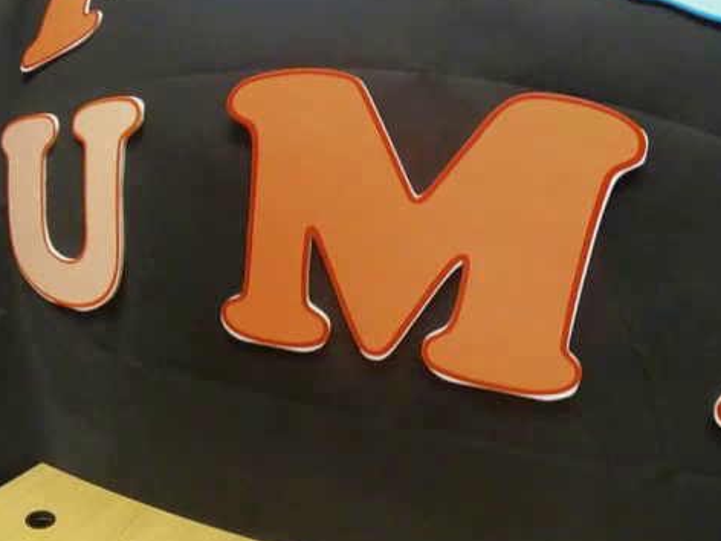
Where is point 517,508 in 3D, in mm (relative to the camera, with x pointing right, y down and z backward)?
(167, 278, -438)

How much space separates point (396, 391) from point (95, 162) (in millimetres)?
428

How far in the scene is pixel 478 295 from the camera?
39.1 cm

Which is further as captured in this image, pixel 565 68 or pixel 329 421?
pixel 329 421

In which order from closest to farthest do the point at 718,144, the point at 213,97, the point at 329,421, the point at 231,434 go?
1. the point at 718,144
2. the point at 213,97
3. the point at 329,421
4. the point at 231,434

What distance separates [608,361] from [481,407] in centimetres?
12.6

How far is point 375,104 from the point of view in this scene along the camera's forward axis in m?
0.378

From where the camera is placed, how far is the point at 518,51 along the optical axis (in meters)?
0.338

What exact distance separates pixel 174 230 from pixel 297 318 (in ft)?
0.534

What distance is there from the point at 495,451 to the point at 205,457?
0.361 metres

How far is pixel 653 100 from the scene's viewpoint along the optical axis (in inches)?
12.35

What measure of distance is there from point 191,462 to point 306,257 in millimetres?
364

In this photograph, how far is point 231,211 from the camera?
441 millimetres

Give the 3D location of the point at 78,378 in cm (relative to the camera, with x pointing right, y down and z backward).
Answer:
(-40.0, 14.6, -59.0)

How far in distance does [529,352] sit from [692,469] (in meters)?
0.234

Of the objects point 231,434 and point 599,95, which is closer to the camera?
point 599,95

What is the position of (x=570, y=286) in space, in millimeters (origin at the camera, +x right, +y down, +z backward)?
(166, 8, -366)

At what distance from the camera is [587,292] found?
1.196 feet

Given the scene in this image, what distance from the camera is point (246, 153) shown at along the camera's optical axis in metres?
0.420

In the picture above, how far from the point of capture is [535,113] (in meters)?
0.343

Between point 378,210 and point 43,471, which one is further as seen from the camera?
point 43,471

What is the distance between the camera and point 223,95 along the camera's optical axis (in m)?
0.414

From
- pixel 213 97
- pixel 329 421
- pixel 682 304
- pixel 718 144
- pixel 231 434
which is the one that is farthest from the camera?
pixel 231 434
